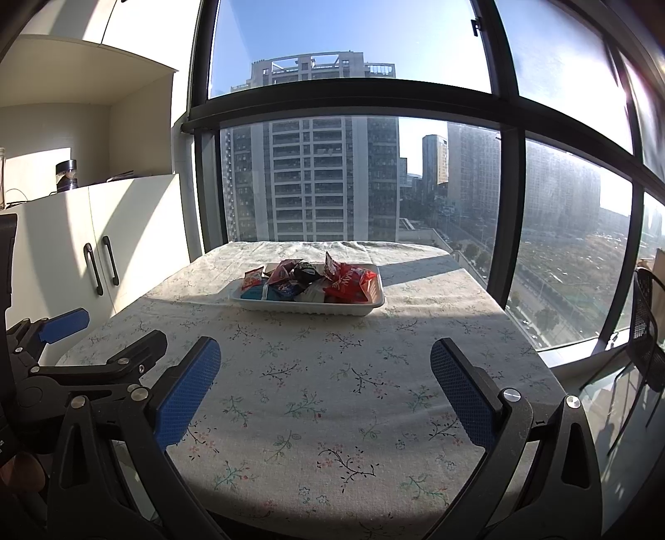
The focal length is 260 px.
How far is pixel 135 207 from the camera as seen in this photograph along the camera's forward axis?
569 millimetres

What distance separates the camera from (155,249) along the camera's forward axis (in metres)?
0.670

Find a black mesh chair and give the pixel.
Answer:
(648, 332)

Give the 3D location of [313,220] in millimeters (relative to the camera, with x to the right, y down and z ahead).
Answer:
(-38, -169, 924)

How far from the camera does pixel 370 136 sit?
79.1 centimetres

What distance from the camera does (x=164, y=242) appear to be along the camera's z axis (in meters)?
0.713

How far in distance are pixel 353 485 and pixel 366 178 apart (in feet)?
2.801

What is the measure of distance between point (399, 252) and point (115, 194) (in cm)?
83.3

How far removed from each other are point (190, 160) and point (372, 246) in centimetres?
73.5

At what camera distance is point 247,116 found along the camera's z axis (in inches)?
28.84

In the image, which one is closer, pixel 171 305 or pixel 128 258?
pixel 171 305

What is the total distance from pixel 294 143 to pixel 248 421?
0.856 m

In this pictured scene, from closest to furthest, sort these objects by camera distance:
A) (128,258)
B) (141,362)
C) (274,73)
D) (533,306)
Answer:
(141,362), (128,258), (274,73), (533,306)

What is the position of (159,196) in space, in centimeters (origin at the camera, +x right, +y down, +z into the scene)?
(-51.6, -22.0, 66.6)

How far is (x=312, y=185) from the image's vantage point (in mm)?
881

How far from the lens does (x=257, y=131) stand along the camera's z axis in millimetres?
835

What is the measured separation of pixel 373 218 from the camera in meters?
0.889

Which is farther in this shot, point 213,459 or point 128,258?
point 128,258

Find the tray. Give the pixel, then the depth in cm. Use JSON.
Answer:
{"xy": [248, 304], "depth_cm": 44.3}
